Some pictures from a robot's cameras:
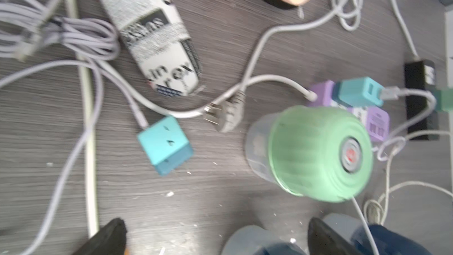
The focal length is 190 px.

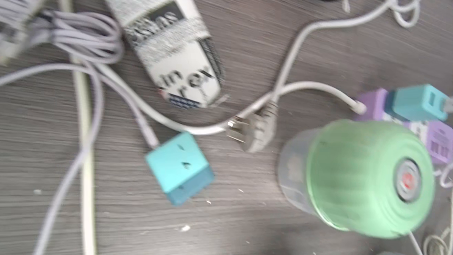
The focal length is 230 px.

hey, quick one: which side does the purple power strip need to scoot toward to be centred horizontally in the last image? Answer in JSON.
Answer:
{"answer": "left"}
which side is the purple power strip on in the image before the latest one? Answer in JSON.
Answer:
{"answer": "right"}
